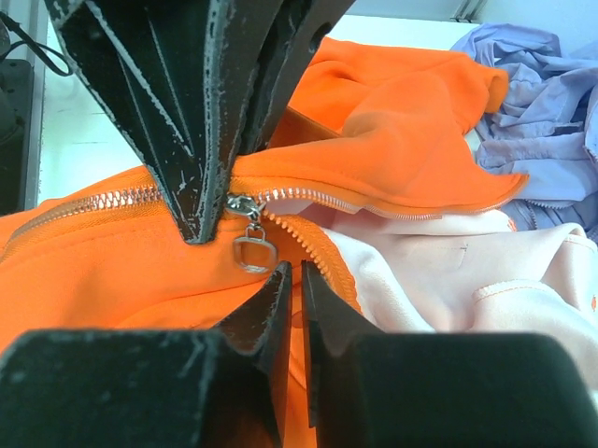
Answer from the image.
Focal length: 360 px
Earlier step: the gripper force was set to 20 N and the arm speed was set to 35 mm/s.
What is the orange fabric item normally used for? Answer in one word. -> Wearing
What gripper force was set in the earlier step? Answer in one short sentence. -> The gripper force was set to 20 N.
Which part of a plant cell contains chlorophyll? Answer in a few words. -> The chloroplasts
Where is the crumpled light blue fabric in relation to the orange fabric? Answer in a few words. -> Next to it, on the right
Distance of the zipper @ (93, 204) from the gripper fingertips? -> 8.1 cm
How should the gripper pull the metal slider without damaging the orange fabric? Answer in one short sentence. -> Hold the pull tab firmly and move it gently along the teeth, keeping loose cloth out of the way.
